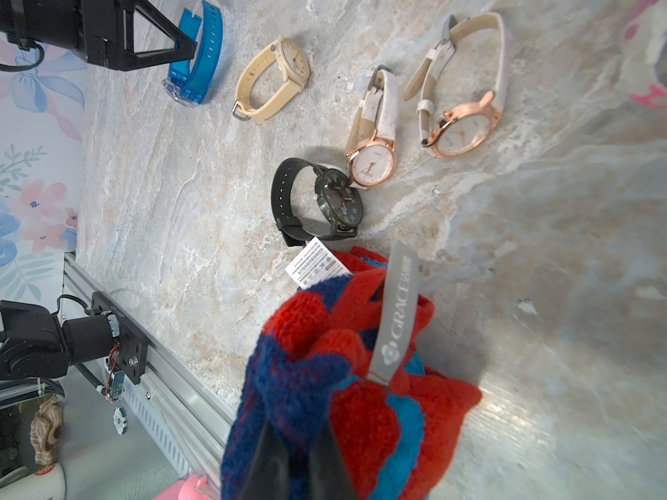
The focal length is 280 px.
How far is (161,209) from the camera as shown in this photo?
351mm

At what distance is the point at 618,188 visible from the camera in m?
0.139

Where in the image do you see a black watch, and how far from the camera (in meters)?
(322,199), 0.175 meters

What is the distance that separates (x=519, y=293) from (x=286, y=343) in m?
0.136

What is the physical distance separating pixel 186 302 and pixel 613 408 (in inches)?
13.97

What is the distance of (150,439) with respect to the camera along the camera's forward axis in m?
0.368

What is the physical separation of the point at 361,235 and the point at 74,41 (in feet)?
0.921

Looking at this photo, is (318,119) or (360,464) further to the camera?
(318,119)

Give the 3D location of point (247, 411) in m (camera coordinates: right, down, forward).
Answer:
(-0.024, 0.041, 0.075)

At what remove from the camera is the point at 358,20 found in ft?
0.667

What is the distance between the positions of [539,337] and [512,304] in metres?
0.018

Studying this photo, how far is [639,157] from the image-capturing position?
136 millimetres

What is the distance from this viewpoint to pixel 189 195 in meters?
0.316

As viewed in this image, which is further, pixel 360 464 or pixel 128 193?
pixel 128 193

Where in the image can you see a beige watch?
[275, 81]

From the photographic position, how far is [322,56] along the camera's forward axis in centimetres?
21.9

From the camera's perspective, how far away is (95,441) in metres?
0.475

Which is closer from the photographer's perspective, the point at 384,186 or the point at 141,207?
the point at 384,186

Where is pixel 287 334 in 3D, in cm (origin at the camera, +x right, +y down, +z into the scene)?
(-1.4, 2.3, 8.0)
